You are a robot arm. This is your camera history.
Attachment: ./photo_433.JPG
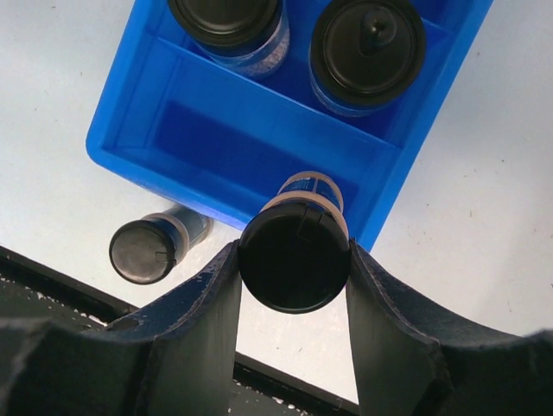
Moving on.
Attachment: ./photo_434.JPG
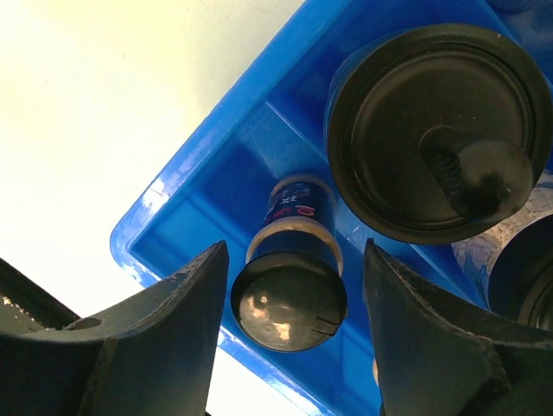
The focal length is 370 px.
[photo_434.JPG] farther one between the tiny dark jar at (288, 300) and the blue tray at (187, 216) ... the blue tray
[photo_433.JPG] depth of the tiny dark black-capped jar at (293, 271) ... 133 millimeters
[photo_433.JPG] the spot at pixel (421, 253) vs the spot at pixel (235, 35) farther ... the spot at pixel (421, 253)
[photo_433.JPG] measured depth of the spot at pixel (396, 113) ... 293 millimeters
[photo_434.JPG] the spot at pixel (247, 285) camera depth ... 128 millimeters
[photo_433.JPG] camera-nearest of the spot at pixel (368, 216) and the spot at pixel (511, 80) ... the spot at pixel (368, 216)
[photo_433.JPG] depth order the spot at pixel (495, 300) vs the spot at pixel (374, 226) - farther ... the spot at pixel (495, 300)
